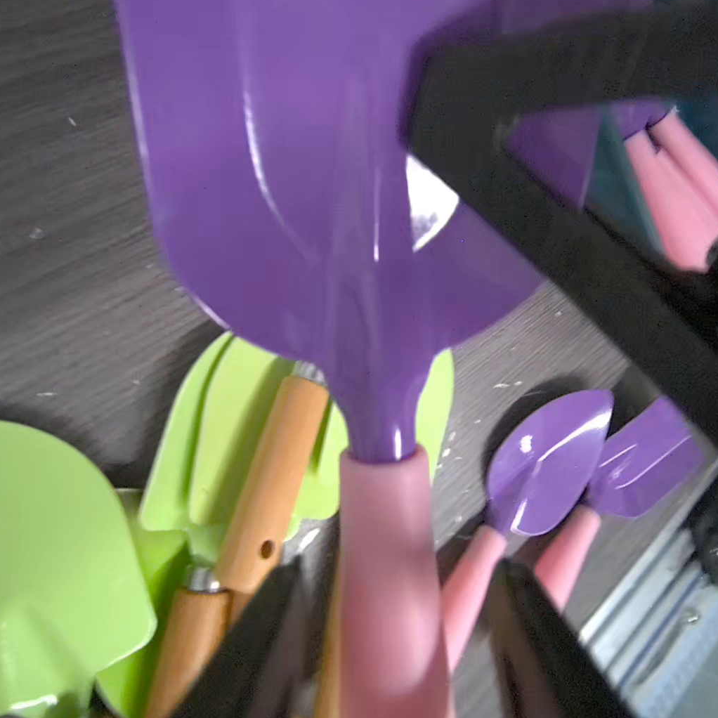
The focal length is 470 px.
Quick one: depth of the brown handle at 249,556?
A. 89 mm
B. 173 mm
B.
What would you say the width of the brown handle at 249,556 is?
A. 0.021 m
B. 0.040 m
A.
